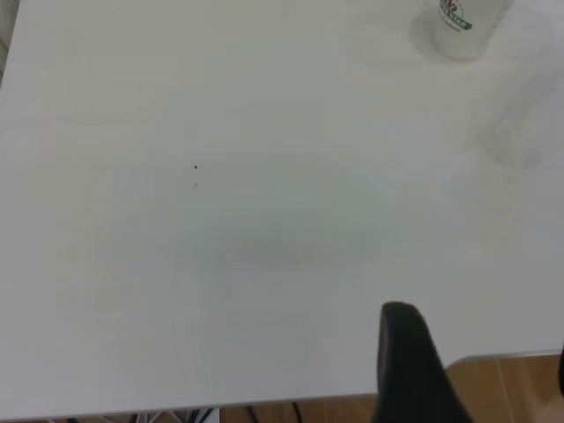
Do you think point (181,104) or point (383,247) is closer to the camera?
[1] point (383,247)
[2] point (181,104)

1

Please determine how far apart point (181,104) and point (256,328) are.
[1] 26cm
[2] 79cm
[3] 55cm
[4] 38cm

1

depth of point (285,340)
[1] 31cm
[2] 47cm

2

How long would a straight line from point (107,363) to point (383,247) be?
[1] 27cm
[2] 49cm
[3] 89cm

1

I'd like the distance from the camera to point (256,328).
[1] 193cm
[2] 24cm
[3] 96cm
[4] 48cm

4

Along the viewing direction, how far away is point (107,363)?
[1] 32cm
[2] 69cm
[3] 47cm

3

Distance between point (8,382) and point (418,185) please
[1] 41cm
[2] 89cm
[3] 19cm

1

